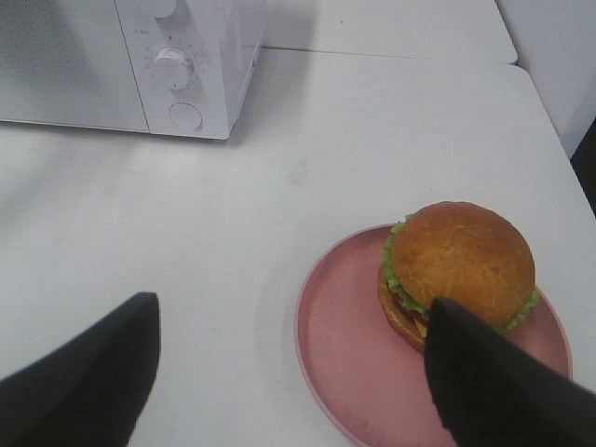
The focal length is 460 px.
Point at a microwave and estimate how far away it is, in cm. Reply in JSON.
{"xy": [162, 67], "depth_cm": 45.4}
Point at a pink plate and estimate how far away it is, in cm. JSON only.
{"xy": [363, 372], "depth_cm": 36.0}
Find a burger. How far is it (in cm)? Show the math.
Location: (453, 250)
Edge pixels: (378, 288), (530, 253)
Apparent size = sqrt((530 - 378)^2 + (288 - 253)^2) = 156 px
Physical size ≈ 11.8 cm
Depth = focal length * physical size / apparent size = 460 * 11.8 / 156 = 34.8 cm
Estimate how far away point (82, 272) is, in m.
0.427
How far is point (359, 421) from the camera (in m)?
0.335
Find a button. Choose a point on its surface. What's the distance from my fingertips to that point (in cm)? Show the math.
Where the fingertips would meet: pixel (298, 327), depth ≈ 12.0 cm
Button: pixel (184, 115), depth ≈ 51.6 cm
Forward = object depth - fingertip depth = 51.6 - 12.0 = 39.6 cm
Right of the fingertips ≈ -12.5 cm
Down from the fingertips ≈ -13.1 cm
Straight-line distance = sqrt(forward^2 + right^2 + down^2) = sqrt(39.6^2 + (-12.5)^2 + (-13.1)^2) = 43.5 cm
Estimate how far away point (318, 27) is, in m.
0.752
